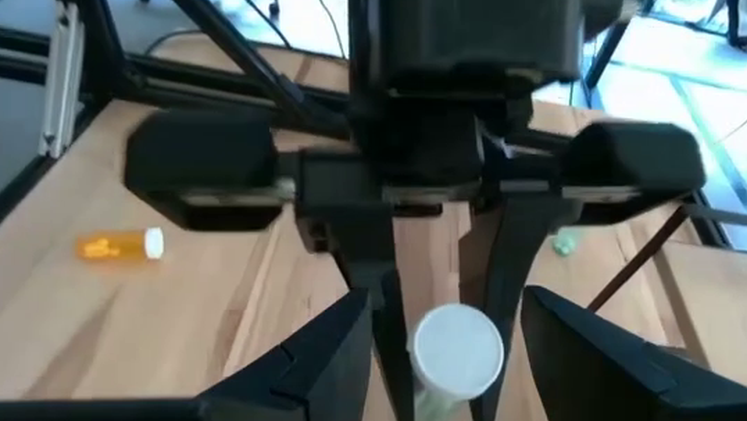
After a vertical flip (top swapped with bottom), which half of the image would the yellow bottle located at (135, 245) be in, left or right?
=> left
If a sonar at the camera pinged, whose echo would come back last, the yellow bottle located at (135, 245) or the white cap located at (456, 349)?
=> the yellow bottle
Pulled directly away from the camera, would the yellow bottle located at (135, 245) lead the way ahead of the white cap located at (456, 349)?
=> yes
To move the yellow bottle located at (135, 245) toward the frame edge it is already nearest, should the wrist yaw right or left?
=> right
